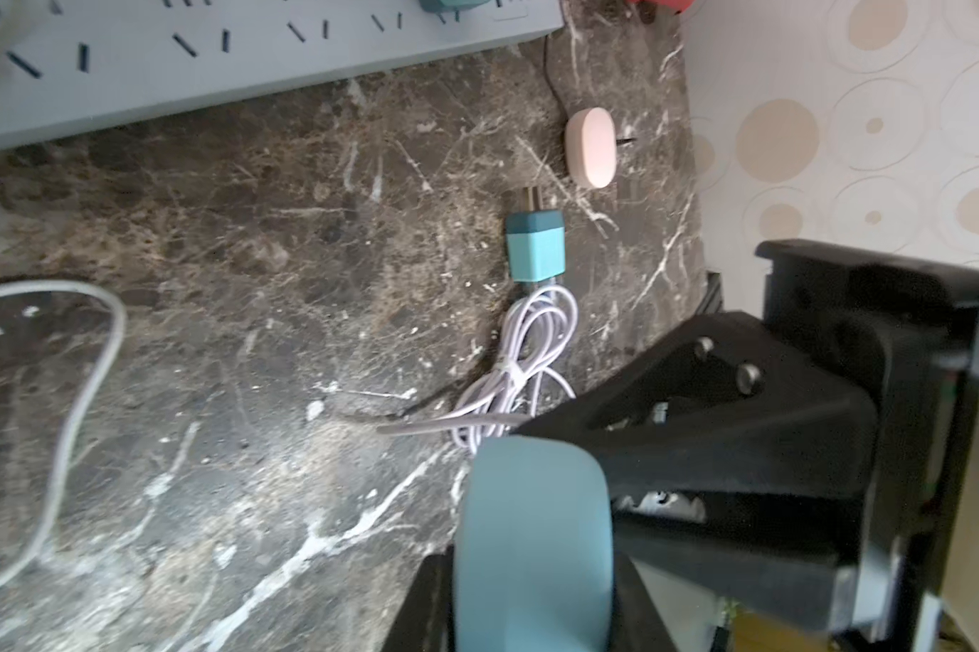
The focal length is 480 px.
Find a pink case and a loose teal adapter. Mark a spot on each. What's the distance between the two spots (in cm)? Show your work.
Pink case: pixel (591, 146), depth ≈ 38.4 cm
Loose teal adapter: pixel (533, 248), depth ≈ 32.4 cm
Difference across the image ≈ 9.6 cm
Depth difference = 38.4 - 32.4 = 6.0 cm
Total distance = sqrt(difference across the image^2 + depth difference^2) = sqrt(9.6^2 + 6.0^2) = 11.3 cm
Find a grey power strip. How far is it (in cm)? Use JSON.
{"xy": [216, 50], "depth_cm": 16.4}
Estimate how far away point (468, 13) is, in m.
0.260
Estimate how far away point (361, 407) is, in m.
0.248
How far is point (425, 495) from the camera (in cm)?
28.5
